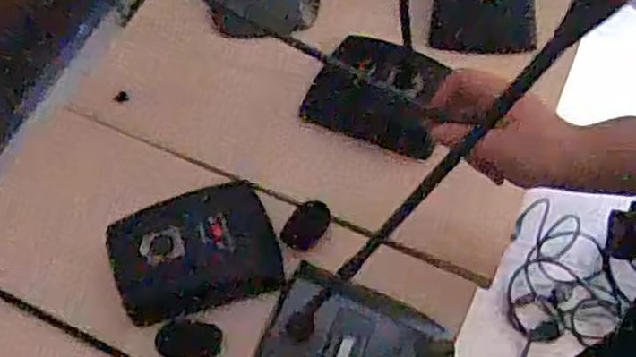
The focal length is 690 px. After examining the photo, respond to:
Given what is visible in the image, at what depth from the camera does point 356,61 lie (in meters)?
0.632

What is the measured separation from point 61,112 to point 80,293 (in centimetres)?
19.4

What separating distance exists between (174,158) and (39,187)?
123mm

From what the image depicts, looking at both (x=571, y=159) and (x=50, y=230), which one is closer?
(x=571, y=159)

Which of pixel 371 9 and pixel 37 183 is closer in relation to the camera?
pixel 37 183

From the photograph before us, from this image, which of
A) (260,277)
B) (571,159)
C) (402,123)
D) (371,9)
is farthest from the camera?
(371,9)

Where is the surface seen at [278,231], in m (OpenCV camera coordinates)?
(-0.035, 0.046, 0.601)

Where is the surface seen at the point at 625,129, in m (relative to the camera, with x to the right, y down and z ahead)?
(0.218, -0.035, 0.482)

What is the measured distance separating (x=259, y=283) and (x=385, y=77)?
0.714ft

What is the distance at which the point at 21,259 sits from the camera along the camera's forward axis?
1.958 ft

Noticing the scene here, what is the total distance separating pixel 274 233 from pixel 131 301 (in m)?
0.132

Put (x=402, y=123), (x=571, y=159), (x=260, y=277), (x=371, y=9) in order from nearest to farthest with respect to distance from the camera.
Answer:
(x=571, y=159) → (x=260, y=277) → (x=402, y=123) → (x=371, y=9)

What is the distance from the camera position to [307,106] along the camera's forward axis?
2.134 feet

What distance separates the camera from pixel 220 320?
1.882 ft

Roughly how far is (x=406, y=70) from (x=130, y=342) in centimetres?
33.6

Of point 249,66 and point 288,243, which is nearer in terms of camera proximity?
point 288,243

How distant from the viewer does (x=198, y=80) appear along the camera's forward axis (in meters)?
0.693

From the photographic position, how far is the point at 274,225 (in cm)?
60.2

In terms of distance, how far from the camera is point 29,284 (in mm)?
588

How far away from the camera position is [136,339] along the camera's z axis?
1.848 ft

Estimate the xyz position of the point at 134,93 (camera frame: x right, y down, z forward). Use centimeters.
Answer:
(-18.3, -8.5, 68.5)

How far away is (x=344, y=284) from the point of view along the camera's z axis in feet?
1.849

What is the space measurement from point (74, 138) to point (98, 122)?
0.095ft
